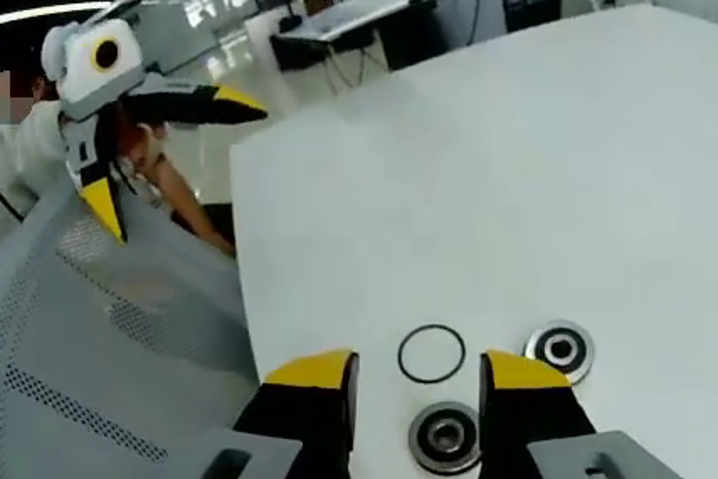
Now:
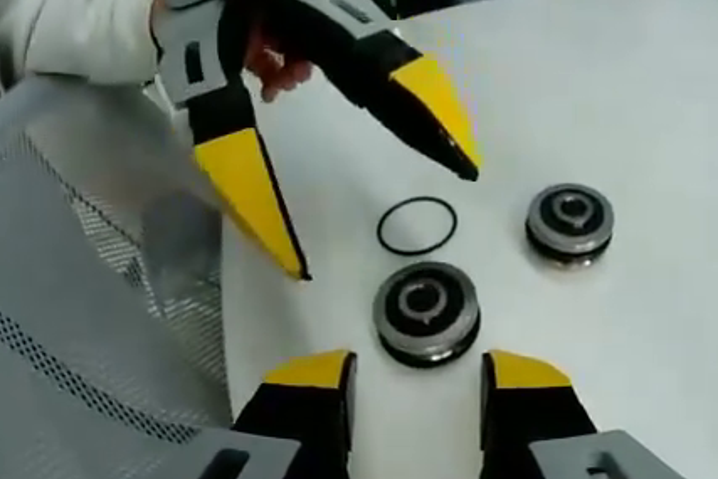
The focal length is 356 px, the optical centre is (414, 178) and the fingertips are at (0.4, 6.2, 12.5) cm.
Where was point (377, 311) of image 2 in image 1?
[410, 440]
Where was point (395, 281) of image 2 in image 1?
[424, 419]
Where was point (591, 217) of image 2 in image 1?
[576, 354]
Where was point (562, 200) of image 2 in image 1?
[552, 342]
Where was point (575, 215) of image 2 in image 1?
[564, 356]
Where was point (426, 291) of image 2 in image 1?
[448, 431]
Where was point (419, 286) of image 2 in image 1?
[443, 425]
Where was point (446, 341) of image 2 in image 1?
[464, 464]
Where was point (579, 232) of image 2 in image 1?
[565, 369]
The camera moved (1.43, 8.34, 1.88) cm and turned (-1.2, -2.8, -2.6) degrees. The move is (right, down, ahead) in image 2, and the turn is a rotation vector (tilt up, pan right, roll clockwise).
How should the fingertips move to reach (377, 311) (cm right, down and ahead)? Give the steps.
Match in image 1: (410, 440)
Lens distortion: too large to triangulate
Depth by eye ≈ 13.3 cm
Right of the camera ≈ -1.5 cm
Down from the camera ≈ 5.3 cm
Offset = (right, down, depth) − fingertips = (-1.5, 5.3, 13.3) − (0.4, 6.2, 12.5) = (-1.9, -0.9, 0.8) cm
Between the fingers? maybe
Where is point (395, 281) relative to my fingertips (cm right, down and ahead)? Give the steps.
Match in image 1: (424, 419)
Lens distortion: too large to triangulate
Depth by eye ≈ 14.1 cm
Right of the camera = (x − centre x) × depth ÷ focal length = (395 − 414) × 14.1 ÷ 356 = -0.8 cm
Down from the camera = (y − centre y) × depth ÷ focal length = (281 − 178) × 14.1 ÷ 356 = 4.1 cm
Offset = (right, down, depth) − fingertips = (-0.8, 4.1, 14.1) − (0.4, 6.2, 12.5) = (-1.2, -2.1, 1.6) cm
Between the fingers? no
